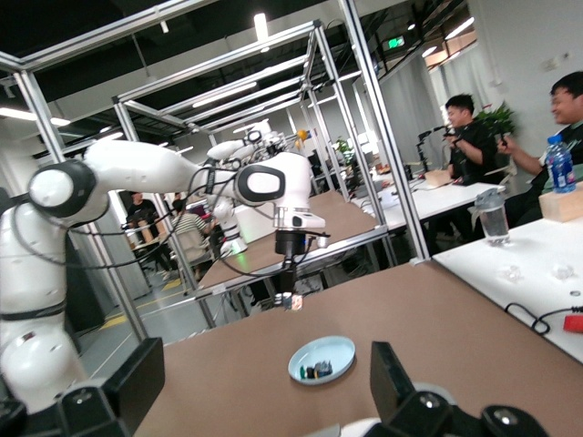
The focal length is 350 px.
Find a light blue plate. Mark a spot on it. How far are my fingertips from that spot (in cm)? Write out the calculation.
Where the fingertips would meet: pixel (270, 348), depth ≈ 16.4 cm
Light blue plate: pixel (337, 350), depth ≈ 96.0 cm
Ahead = object depth − fingertip depth = 96.0 − 16.4 = 79.6 cm
Right of the fingertips ≈ 13.0 cm
Down from the fingertips ≈ 29.5 cm
Distance = √(ahead² + right² + down²) = √(79.6² + 13.0² + 29.5²) = 85.9 cm
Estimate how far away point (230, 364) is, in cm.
109.2
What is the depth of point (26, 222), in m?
0.62
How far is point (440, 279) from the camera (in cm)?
117.2
